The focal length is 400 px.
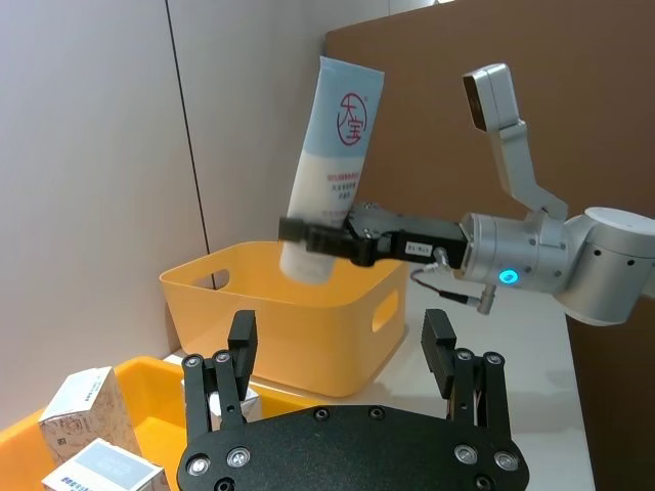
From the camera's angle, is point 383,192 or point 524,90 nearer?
point 524,90

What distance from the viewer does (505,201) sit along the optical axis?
784 millimetres

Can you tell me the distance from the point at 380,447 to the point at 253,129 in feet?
2.19

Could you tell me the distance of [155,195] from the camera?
535 millimetres

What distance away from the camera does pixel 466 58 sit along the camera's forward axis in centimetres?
74.8

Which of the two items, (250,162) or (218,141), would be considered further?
(250,162)

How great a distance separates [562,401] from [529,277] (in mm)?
192

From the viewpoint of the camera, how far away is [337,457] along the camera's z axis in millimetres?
119

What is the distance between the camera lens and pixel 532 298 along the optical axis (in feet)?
2.12

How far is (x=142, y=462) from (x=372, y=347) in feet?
0.90

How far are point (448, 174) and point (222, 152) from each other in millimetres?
457

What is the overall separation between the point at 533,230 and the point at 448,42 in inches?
23.00

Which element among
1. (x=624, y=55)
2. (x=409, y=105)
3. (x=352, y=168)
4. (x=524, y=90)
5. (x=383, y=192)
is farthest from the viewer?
(x=383, y=192)

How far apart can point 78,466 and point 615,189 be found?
816mm

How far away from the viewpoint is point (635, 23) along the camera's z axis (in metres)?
0.61

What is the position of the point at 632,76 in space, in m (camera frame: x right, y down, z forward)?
(0.483, -0.270, 0.629)

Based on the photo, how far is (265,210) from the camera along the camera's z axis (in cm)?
76.1

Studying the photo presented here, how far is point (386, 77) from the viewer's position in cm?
83.9

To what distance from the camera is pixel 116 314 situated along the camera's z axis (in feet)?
1.62

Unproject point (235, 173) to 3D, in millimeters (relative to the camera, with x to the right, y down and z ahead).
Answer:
(-153, -125, 679)

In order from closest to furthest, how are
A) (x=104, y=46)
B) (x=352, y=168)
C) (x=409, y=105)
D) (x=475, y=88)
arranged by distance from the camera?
1. (x=475, y=88)
2. (x=352, y=168)
3. (x=104, y=46)
4. (x=409, y=105)

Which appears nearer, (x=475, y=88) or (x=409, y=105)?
(x=475, y=88)

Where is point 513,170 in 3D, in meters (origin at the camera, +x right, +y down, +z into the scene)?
(0.137, -0.057, 0.294)
